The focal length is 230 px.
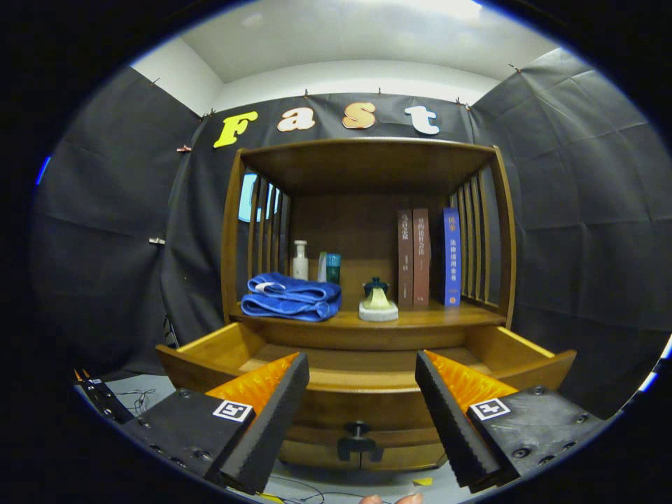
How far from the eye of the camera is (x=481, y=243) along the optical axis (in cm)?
45.8

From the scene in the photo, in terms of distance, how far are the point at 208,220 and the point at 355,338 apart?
1.10m

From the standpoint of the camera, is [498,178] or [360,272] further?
[360,272]

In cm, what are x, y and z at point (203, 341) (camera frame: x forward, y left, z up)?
(28.9, 21.3, -15.5)

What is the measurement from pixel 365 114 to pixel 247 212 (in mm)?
918

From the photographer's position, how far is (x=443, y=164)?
1.447 ft

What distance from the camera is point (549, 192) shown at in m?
0.59

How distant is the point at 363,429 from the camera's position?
16.7 centimetres

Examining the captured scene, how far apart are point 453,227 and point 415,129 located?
0.94 metres

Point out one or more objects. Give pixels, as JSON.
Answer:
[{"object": "drawer", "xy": [358, 392]}]

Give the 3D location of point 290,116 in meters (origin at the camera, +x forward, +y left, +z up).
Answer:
(1.170, 0.314, 0.960)

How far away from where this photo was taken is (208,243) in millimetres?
1124

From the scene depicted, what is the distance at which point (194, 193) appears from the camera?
1.17 meters

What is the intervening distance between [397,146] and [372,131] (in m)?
0.89

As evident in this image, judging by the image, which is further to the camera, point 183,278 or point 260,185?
point 183,278

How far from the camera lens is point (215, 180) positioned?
1.16 m

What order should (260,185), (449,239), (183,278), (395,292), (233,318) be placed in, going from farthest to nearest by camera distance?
(183,278) > (395,292) > (260,185) > (449,239) > (233,318)

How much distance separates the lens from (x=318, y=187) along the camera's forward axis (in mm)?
666
